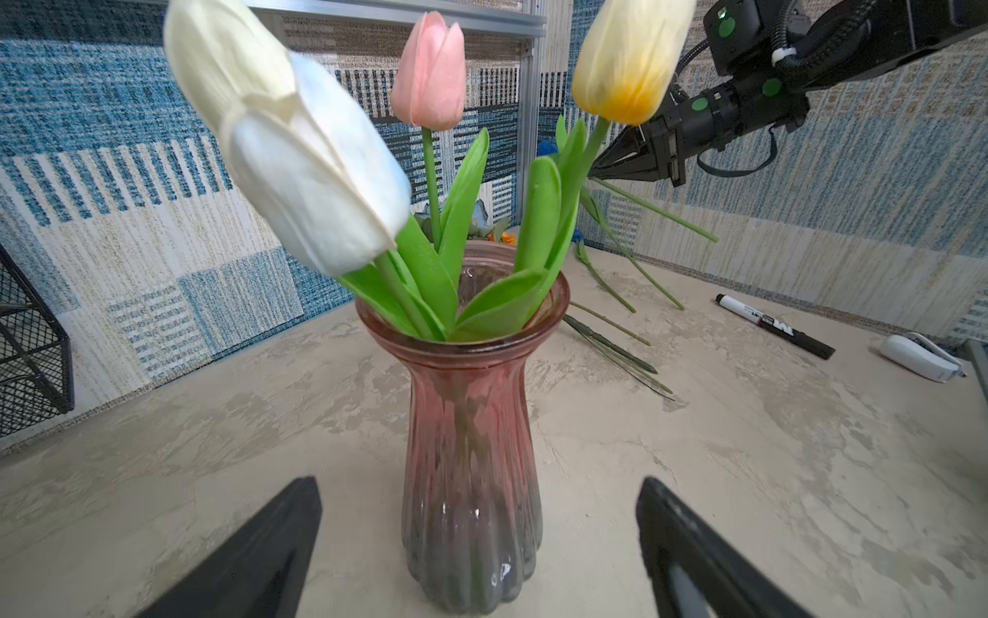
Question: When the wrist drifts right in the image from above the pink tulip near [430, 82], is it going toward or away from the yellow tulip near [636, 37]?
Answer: toward

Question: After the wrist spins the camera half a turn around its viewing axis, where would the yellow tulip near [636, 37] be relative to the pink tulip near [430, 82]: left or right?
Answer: left

